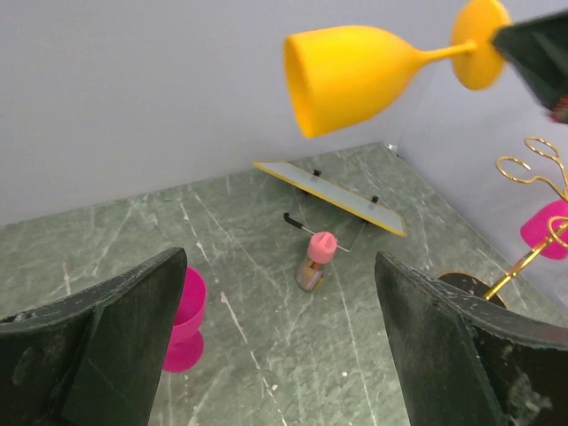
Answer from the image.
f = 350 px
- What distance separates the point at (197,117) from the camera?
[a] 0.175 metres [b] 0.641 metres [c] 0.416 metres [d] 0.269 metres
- b
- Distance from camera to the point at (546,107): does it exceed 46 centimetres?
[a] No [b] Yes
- a
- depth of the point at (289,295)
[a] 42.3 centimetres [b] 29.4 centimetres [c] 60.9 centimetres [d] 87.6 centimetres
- c
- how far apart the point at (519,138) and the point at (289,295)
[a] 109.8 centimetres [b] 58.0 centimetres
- b
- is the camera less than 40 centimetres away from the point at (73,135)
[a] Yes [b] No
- b
